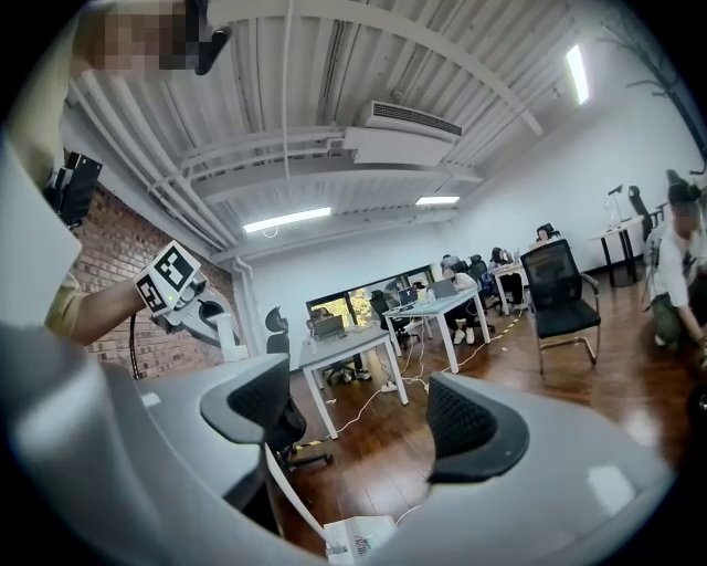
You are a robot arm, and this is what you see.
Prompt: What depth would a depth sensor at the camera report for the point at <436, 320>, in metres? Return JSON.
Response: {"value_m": 3.59}

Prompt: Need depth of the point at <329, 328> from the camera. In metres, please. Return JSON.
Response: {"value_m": 1.98}

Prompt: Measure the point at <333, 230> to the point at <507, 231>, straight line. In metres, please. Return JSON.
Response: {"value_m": 3.70}

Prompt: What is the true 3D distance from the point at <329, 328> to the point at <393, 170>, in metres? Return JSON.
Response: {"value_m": 2.32}

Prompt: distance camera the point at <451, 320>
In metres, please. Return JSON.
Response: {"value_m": 2.19}

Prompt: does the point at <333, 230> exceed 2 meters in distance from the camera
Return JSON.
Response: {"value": true}

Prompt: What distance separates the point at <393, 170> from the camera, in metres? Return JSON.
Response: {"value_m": 2.12}

